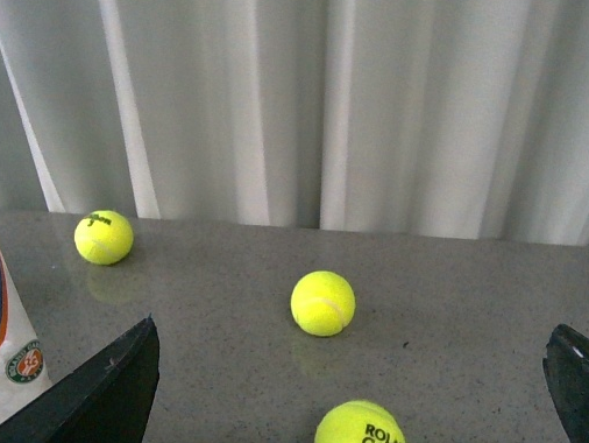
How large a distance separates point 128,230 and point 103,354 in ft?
1.797

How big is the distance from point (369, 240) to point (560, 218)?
0.276m

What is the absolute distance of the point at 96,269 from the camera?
0.598 meters

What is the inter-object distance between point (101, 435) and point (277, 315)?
0.450m

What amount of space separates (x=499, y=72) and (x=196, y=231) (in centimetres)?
45.5

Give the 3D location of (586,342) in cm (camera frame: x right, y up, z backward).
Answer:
(5.7, -2.4, -8.8)

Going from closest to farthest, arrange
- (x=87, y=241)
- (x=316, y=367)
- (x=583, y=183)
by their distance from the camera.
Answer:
1. (x=316, y=367)
2. (x=87, y=241)
3. (x=583, y=183)

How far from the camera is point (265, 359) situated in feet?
1.519

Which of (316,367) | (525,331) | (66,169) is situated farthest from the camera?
(66,169)

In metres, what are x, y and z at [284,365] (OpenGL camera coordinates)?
(-0.010, -0.142, -0.455)

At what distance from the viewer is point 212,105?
0.630 meters

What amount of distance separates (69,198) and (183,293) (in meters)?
0.285

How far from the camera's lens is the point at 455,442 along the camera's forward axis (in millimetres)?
380

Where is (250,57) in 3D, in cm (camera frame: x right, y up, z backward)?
(-5.2, 19.7, -56.4)

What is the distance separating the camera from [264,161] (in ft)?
2.099

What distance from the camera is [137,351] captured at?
0.088 m

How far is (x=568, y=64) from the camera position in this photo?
562mm

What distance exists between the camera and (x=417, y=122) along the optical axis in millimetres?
616

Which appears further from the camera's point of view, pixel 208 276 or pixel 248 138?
pixel 248 138

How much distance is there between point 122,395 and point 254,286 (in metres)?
0.488

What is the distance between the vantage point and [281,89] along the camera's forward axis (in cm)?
59.1

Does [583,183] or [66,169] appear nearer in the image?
[583,183]

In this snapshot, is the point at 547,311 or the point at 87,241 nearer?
the point at 547,311
